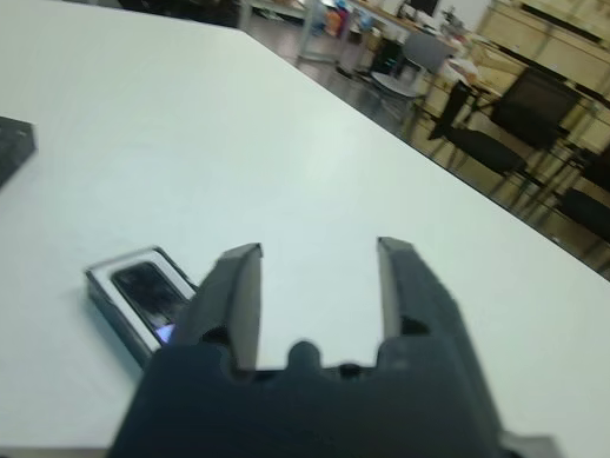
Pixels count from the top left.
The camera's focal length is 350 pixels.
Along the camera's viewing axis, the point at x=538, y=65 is 240.2 cm out.
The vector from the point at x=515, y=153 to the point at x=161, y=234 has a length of 243.9 cm.
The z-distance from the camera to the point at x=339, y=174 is 48.8 cm.
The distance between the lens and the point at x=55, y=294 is 21.2 cm.
